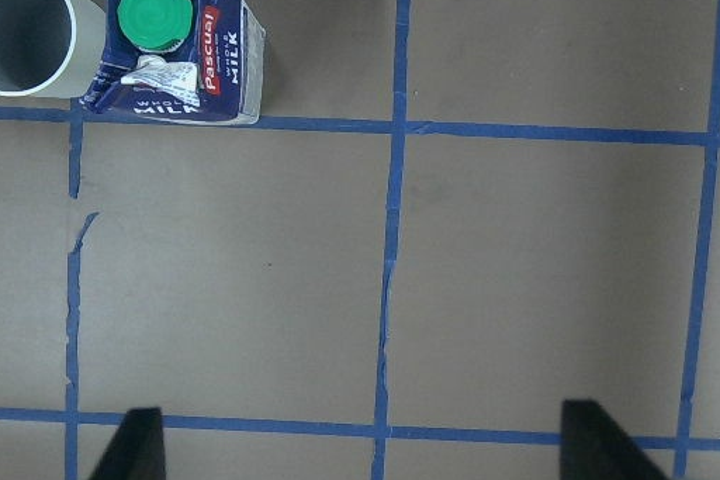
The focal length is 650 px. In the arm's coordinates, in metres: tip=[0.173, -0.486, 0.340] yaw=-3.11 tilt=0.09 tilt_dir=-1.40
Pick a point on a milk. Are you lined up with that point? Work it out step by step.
Milk: pixel (180, 49)
Going straight down, the gripper lands at: (333, 246)
Gap right in the image ≈ -0.072 m
Gap up in the image ≈ 0.118 m
Image right, in the arm's axes = (cos(yaw), sin(yaw)) = (cos(-3.11), sin(-3.11)) = (-1.000, -0.032)
Image up, in the arm's axes = (-sin(yaw), cos(yaw)) = (0.032, -1.000)
Move = gap right × image right + gap up × image up = -0.072 × (-1.000, -0.032) + 0.118 × (0.032, -1.000) = (0.076, -0.116) m
Target = tip + move = (0.173, -0.486) + (0.076, -0.116) = (0.249, -0.602) m
Length of the move = √(0.076² + (-0.116)²) = 0.139 m
Lined up (within 0.02 m)? 0.139 ≥ 0.02, so no
